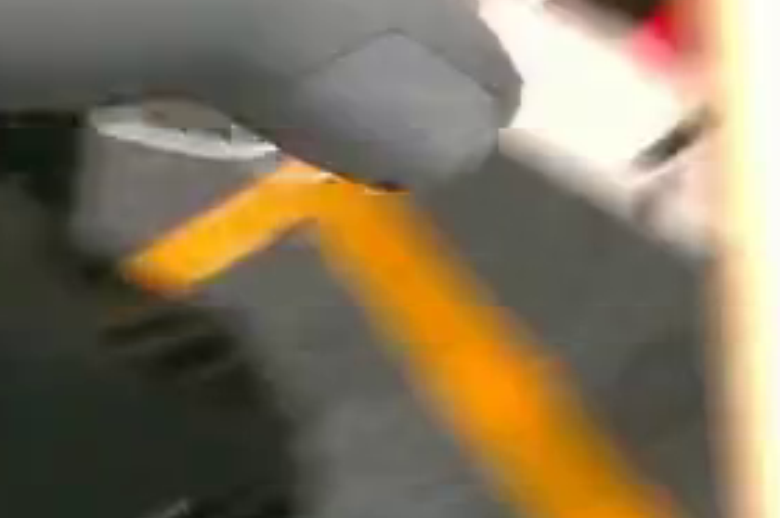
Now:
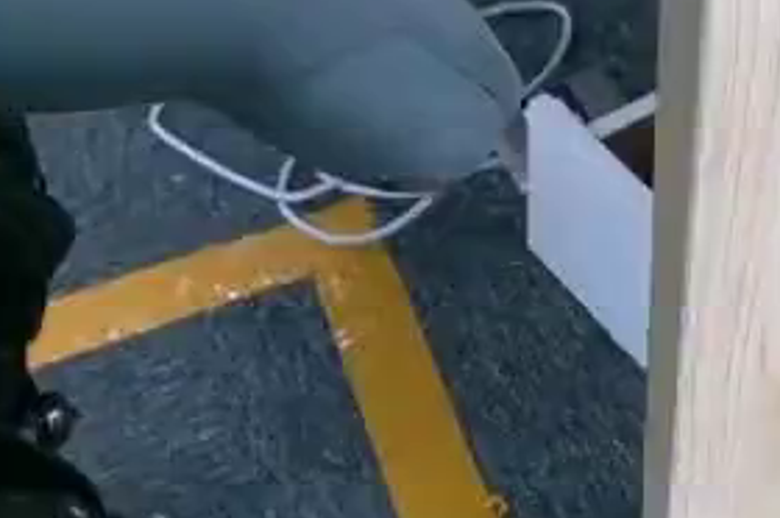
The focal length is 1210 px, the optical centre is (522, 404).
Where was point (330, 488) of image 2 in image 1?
[380, 397]
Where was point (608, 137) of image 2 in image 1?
out of view
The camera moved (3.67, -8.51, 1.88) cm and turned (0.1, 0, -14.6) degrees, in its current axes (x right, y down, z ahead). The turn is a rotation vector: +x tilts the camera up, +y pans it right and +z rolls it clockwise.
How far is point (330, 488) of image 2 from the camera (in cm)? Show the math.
Same point in image 1: (380, 397)
Lens distortion: small
Corrected for the turn = (380, 397) rotated by (-0.1, 0, 14.6) degrees = (386, 364)
Shift in y = 364 - 488 = -124 px
Pixels from centre = 364 - 404 = -40 px
Depth = (focal length * move down - pixels from centre * move ahead) / shift = (1210 * (-8.51) - (-40) * 1.88) / (-124) = (-10297.1 - (-75.2)) / (-124) = -10221.9 / (-124) = 82.4 cm
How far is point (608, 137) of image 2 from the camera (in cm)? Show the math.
Same point in image 1: out of view, so can't triangulate
Estimated depth ≈ 82.3 cm
